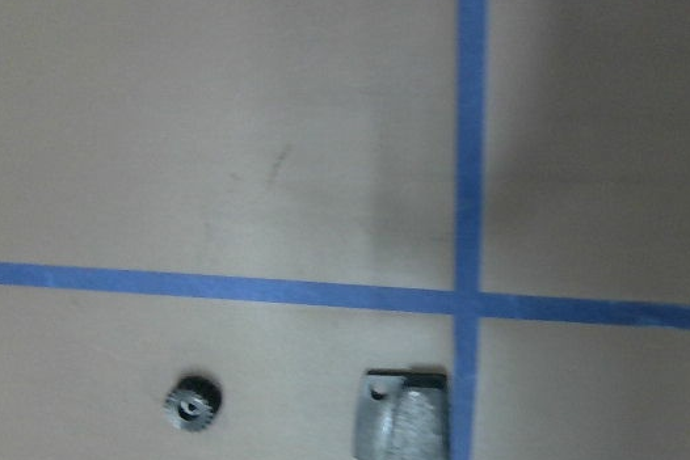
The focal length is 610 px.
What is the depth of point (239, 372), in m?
0.258
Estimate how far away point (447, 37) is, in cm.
20.3
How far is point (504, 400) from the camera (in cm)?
25.0
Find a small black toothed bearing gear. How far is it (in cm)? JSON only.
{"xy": [190, 405], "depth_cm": 25.8}
